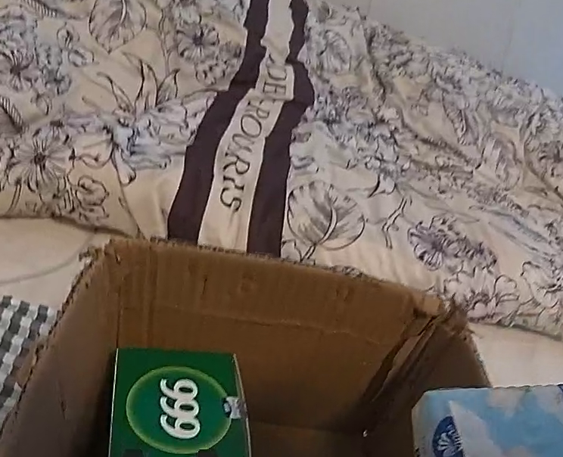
I need to know if the surface at <323, 1> is closer than 17 inches to the camera. no
Based on this photo, what's the distance between the surface at <323, 1> and the surface at <2, 329>? In inches, please. about 32.8 inches
Guess how far the surface at <209, 242> is from the lens. In inches, please. about 19.2 inches
How far back from the lens is the surface at <504, 239>? In inches, please. about 21.7 inches
What distance is there between the surface at <116, 272> and the surface at <504, 239>? In inches, please. about 19.2 inches
Which is farther out, the surface at <116, 272> or the surface at <2, 329>? the surface at <2, 329>
